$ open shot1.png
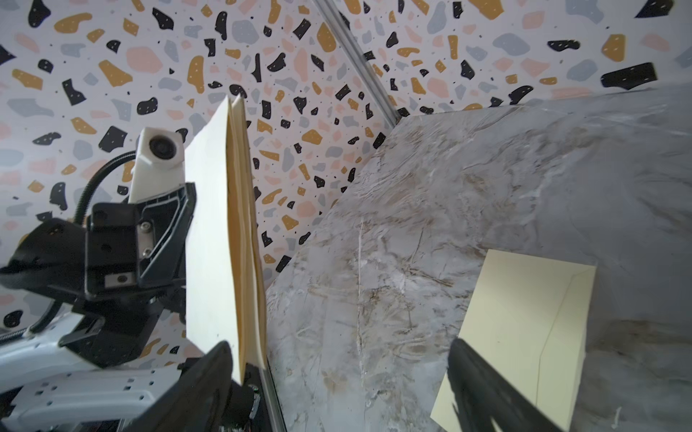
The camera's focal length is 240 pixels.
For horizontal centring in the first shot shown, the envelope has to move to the left.
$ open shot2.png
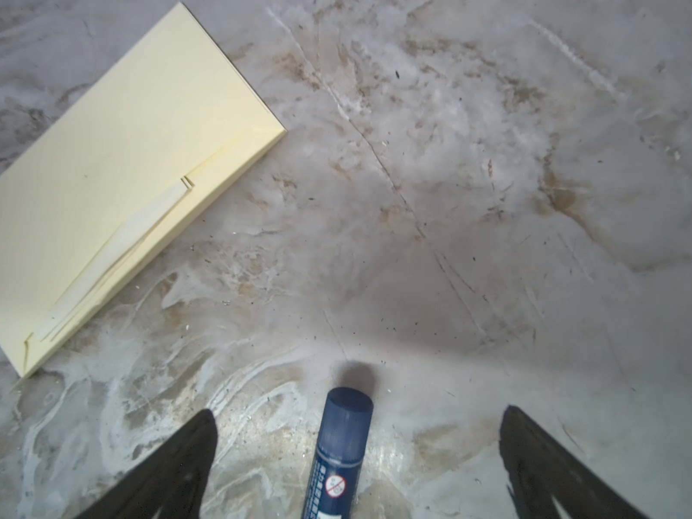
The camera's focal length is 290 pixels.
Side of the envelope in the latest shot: left.
